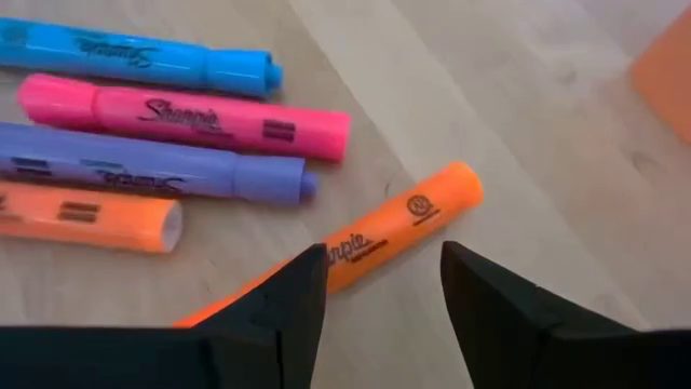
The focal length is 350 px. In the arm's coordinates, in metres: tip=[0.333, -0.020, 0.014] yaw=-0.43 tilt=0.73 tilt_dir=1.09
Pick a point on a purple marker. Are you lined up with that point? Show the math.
Purple marker: at (151, 168)
Spot straight below the gripper: (377, 259)
Error right in the picture ≈ -0.077 m
Error up in the picture ≈ 0.029 m
Picture right, in the arm's axes = (cos(yaw), sin(yaw)) = (cos(-0.43), sin(-0.43)) = (0.909, -0.417)
Picture up, in the arm's axes = (-sin(yaw), cos(yaw)) = (0.417, 0.909)
Move = error right * picture right + error up * picture up = -0.077 * (0.909, -0.417) + 0.029 * (0.417, 0.909) = (-0.058, 0.058) m
New position = tip + move = (0.333, -0.020) + (-0.058, 0.058) = (0.275, 0.038) m
Length of the move = sqrt((-0.058)^2 + 0.058^2) = 0.082 m
Lined up (within 0.02 m)? 0.082 >= 0.02, so no
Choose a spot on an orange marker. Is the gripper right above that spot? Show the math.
Orange marker: at (400, 220)
Spot straight below the gripper: (377, 259)
Error right in the picture ≈ 0.008 m
Error up in the picture ≈ 0.012 m
Picture right, in the arm's axes = (cos(yaw), sin(yaw)) = (cos(-0.43), sin(-0.43)) = (0.909, -0.417)
Picture up, in the arm's axes = (-sin(yaw), cos(yaw)) = (0.417, 0.909)
Move = error right * picture right + error up * picture up = 0.008 * (0.909, -0.417) + 0.012 * (0.417, 0.909) = (0.012, 0.008) m
New position = tip + move = (0.333, -0.020) + (0.012, 0.008) = (0.345, -0.012) m
Length of the move = sqrt(0.012^2 + 0.008^2) = 0.014 m
Lined up (within 0.02 m)? 0.014 < 0.02, so yes
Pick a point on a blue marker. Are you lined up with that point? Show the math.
Blue marker: at (141, 59)
Spot straight below the gripper: (377, 259)
Error right in the picture ≈ -0.088 m
Error up in the picture ≈ 0.071 m
Picture right, in the arm's axes = (cos(yaw), sin(yaw)) = (cos(-0.43), sin(-0.43)) = (0.909, -0.417)
Picture up, in the arm's axes = (-sin(yaw), cos(yaw)) = (0.417, 0.909)
Move = error right * picture right + error up * picture up = -0.088 * (0.909, -0.417) + 0.071 * (0.417, 0.909) = (-0.050, 0.101) m
New position = tip + move = (0.333, -0.020) + (-0.050, 0.101) = (0.283, 0.081) m
Length of the move = sqrt((-0.050)^2 + 0.101^2) = 0.113 m
Lined up (within 0.02 m)? 0.113 >= 0.02, so no
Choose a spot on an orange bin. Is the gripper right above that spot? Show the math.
Orange bin: at (664, 65)
Spot straight below the gripper: (377, 259)
Error right in the picture ≈ 0.135 m
Error up in the picture ≈ 0.090 m
Picture right, in the arm's axes = (cos(yaw), sin(yaw)) = (cos(-0.43), sin(-0.43)) = (0.909, -0.417)
Picture up, in the arm's axes = (-sin(yaw), cos(yaw)) = (0.417, 0.909)
Move = error right * picture right + error up * picture up = 0.135 * (0.909, -0.417) + 0.090 * (0.417, 0.909) = (0.160, 0.026) m
New position = tip + move = (0.333, -0.020) + (0.160, 0.026) = (0.493, 0.006) m
Length of the move = sqrt(0.160^2 + 0.026^2) = 0.162 m
Lined up (within 0.02 m)? 0.162 >= 0.02, so no
